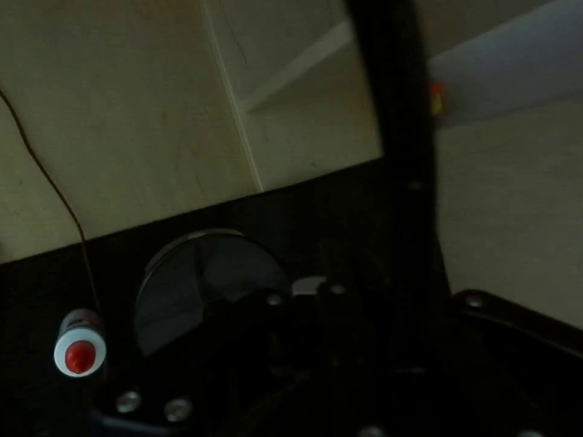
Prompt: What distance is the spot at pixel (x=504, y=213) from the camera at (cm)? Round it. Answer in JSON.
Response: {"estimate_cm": 54}

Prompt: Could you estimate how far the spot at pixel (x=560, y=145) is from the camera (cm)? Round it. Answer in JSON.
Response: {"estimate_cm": 46}

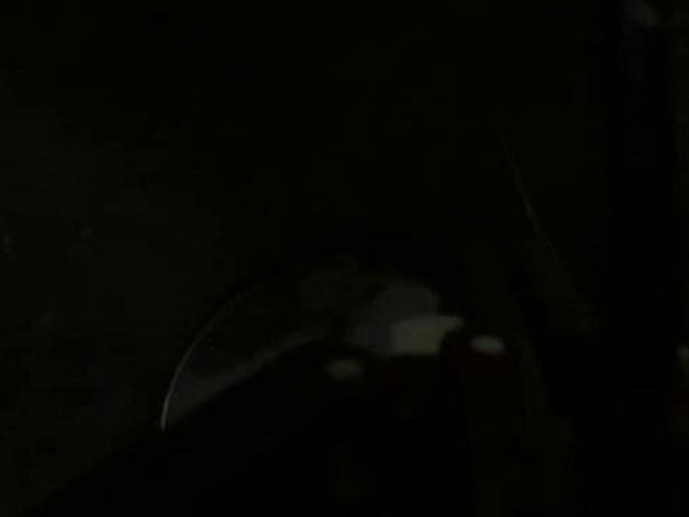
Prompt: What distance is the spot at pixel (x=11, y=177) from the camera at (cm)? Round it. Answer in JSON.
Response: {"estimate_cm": 33}

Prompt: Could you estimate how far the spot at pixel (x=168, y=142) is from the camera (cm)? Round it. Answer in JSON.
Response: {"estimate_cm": 34}

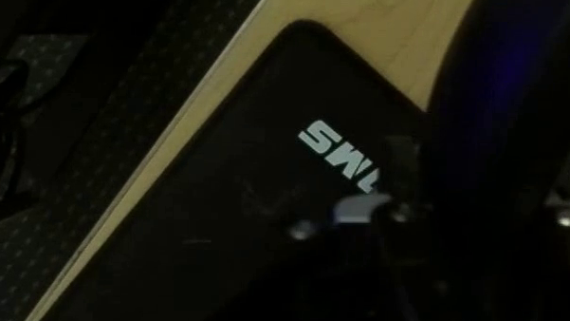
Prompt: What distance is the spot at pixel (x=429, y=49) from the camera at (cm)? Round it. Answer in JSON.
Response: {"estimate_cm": 33}

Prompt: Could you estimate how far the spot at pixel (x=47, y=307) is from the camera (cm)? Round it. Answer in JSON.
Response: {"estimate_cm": 36}

